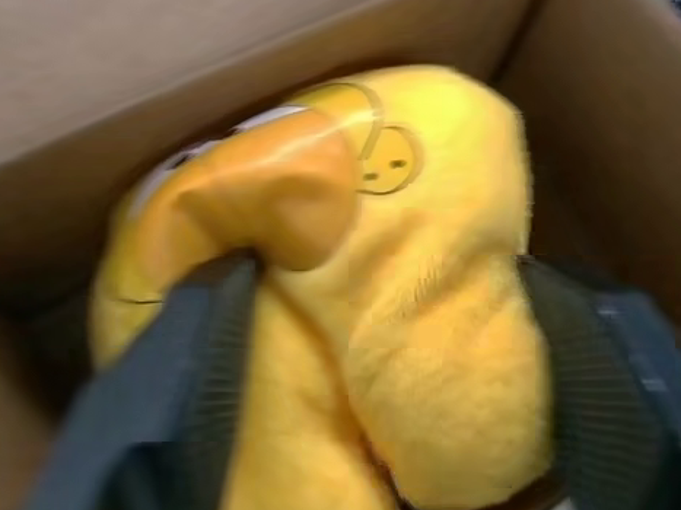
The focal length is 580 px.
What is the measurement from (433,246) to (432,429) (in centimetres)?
2.8

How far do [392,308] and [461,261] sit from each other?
0.01 m

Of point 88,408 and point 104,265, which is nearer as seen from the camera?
point 88,408

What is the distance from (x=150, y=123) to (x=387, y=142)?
1.61 inches

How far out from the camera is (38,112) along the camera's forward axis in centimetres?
9.0

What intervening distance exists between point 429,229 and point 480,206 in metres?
0.01

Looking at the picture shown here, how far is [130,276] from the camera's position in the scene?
0.10 m

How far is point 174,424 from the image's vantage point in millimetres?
61

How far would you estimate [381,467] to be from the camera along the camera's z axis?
0.310 feet

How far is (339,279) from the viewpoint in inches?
3.65

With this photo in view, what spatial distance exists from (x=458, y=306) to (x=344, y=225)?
0.02 m

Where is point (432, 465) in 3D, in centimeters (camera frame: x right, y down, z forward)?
(1.4, 3.2, 8.8)

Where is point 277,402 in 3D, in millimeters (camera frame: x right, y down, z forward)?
(-10, 24, 95)

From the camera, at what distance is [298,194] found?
94 mm

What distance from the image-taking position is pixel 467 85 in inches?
4.32

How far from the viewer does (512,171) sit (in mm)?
107

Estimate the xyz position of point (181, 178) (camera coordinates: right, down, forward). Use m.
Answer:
(-0.027, -0.013, 0.099)

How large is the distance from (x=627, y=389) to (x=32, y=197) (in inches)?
3.79

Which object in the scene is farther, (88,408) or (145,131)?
(145,131)

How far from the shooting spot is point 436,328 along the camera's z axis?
90 millimetres
